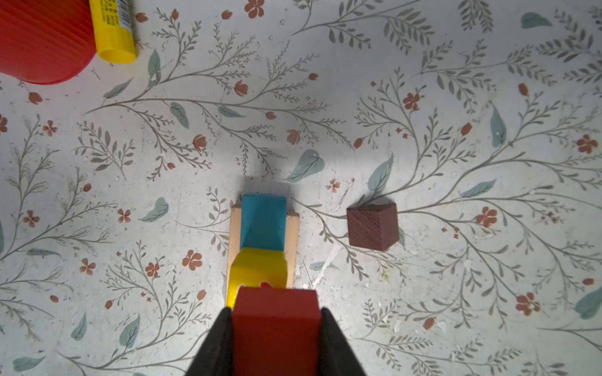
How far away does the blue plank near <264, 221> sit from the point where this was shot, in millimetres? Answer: 158 mm, roughly.
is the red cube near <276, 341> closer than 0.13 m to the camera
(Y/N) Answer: Y
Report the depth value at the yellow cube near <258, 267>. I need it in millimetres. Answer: Looks like 125 mm.
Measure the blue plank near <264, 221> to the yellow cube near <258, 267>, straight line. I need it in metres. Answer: They're about 0.038 m apart.
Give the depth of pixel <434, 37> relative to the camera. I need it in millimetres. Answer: Roughly 200 mm from the viewpoint.
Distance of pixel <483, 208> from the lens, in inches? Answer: The depth is 8.4 in.
